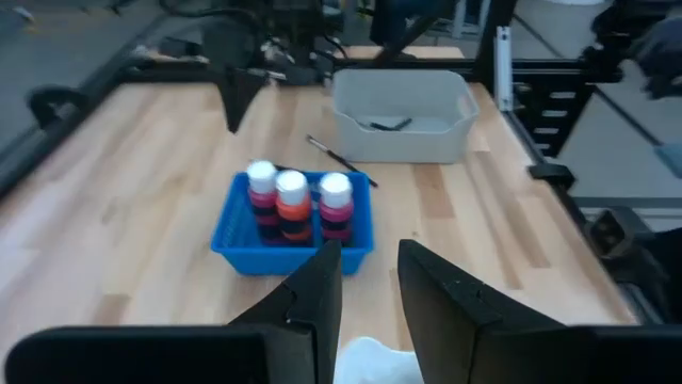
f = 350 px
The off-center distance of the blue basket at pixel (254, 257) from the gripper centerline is 0.095 metres to the left.
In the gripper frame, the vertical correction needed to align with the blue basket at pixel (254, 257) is 0.112 metres down.
